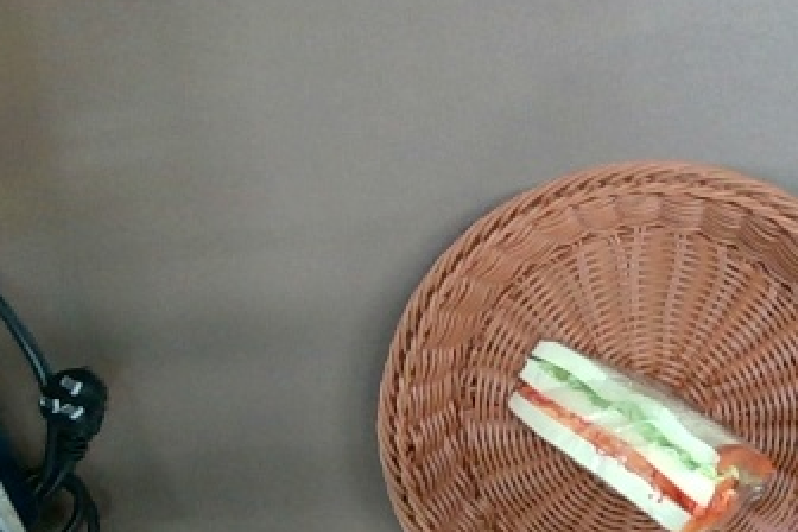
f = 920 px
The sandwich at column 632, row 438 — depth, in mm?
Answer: ~455 millimetres
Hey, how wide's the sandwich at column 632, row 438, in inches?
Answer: ~2.1 inches
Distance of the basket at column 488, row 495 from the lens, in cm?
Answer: ~55.7 centimetres
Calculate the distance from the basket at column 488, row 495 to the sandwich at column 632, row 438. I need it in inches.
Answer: ~5.3 inches
